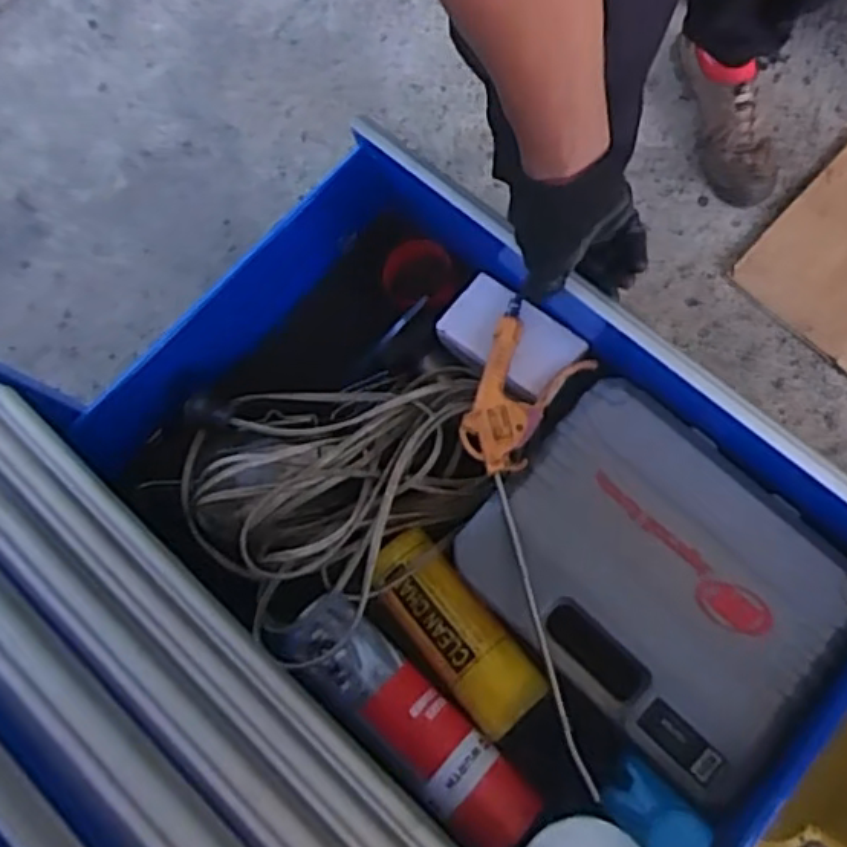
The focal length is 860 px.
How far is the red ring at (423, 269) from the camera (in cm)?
79.8
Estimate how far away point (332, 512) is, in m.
0.668
